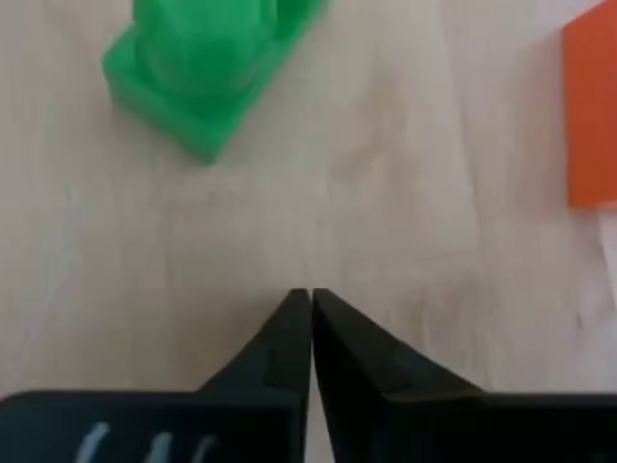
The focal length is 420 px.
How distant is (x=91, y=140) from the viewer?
93mm

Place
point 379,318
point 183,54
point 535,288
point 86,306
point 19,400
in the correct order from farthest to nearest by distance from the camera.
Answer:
point 535,288
point 379,318
point 86,306
point 183,54
point 19,400

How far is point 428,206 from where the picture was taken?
0.413 feet

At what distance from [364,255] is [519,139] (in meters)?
0.067

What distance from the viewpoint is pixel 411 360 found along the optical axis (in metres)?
0.068

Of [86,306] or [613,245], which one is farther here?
[613,245]

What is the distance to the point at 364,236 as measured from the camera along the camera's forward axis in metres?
0.116

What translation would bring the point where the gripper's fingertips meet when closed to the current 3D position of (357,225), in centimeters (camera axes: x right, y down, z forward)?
(1.3, -2.1, 0.5)

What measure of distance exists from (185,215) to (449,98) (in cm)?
8.7

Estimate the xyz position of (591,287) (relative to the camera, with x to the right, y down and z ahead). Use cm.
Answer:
(9.1, 1.8, 14.3)

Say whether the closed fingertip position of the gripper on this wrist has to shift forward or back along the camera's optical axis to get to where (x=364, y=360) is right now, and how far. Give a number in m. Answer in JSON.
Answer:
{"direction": "back", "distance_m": 0.042}

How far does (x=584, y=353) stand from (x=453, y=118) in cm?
8.6

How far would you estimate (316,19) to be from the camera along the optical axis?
117 millimetres

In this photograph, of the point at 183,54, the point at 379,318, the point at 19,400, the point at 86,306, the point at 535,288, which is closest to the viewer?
the point at 19,400

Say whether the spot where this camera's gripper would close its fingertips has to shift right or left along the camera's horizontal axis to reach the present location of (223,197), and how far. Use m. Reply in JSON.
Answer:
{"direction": "left", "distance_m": 0.021}

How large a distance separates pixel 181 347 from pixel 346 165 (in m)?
0.064

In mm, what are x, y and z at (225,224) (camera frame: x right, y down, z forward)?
(-21, -2, 103)

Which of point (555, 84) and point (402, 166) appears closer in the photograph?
point (402, 166)

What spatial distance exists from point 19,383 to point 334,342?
7.2 centimetres

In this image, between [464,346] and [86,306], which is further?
[464,346]

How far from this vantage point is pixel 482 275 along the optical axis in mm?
131

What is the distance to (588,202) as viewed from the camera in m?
0.137

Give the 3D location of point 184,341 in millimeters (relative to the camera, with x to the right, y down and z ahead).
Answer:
(-30, 27, 98)

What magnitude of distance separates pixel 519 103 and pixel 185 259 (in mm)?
115

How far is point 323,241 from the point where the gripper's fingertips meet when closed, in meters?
0.017

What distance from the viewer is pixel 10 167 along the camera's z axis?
3.43 inches

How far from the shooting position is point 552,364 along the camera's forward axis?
0.447 feet
